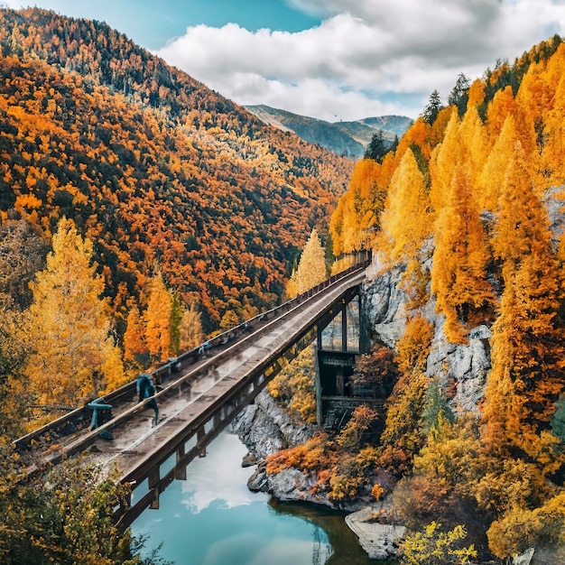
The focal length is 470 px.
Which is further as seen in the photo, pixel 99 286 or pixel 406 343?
pixel 406 343

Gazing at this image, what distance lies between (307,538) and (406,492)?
7.87 metres

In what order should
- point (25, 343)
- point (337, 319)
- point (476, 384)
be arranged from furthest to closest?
point (337, 319) → point (476, 384) → point (25, 343)

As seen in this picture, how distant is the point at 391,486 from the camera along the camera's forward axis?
31703 mm

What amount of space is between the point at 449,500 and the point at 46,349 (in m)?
22.1

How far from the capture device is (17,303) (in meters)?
32.9

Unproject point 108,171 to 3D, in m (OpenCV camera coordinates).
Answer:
(-29.12, -18.53, 78.94)

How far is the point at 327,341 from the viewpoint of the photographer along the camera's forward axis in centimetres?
6181

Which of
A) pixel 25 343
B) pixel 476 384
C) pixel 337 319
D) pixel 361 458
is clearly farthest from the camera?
pixel 337 319

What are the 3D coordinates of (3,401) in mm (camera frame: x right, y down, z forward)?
(-9639, 4095, 16250)

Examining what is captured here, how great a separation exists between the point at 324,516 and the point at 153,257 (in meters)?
49.3

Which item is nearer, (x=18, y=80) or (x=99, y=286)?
(x=99, y=286)

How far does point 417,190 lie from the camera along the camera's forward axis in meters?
44.9

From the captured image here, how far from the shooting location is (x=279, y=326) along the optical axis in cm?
3133

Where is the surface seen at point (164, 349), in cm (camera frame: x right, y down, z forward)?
(-1278, 730, 5109)

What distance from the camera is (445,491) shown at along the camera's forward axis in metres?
24.7

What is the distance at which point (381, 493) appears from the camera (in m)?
31.7

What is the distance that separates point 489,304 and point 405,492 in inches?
491

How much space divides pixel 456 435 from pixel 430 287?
44.1ft

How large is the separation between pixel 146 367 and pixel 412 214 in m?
30.6

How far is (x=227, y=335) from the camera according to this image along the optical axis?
91.7 feet

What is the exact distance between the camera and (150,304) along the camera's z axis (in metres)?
52.1

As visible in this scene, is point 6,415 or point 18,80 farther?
point 18,80
